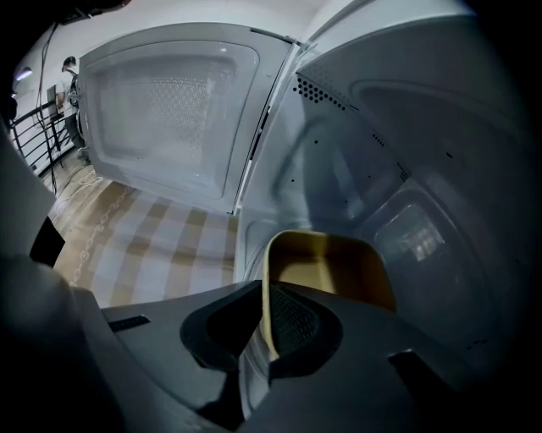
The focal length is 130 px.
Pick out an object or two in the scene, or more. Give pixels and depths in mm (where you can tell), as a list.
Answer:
- tan food container (334, 265): 147 mm
- microwave (398, 152)

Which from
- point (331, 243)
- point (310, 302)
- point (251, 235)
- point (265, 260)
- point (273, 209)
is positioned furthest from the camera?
point (273, 209)

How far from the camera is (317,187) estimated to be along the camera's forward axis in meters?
0.20

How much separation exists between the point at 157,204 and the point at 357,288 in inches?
13.39

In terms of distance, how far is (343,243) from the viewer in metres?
0.14

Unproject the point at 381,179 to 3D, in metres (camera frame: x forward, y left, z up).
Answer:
(0.176, -0.196, 0.066)

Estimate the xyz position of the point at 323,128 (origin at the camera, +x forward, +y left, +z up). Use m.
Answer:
(0.122, -0.062, 0.102)

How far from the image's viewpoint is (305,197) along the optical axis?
8.33 inches

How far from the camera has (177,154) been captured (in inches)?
5.61

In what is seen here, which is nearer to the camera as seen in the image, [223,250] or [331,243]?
[331,243]

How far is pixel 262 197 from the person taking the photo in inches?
7.56

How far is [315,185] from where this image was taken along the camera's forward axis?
0.642ft

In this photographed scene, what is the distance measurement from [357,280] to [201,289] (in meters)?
0.21

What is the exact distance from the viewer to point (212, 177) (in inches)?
6.59

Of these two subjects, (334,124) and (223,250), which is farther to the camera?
(223,250)

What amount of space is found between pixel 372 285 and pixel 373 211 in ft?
0.53

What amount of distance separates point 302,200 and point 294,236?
10.1cm

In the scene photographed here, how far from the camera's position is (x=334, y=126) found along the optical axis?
11.7 centimetres
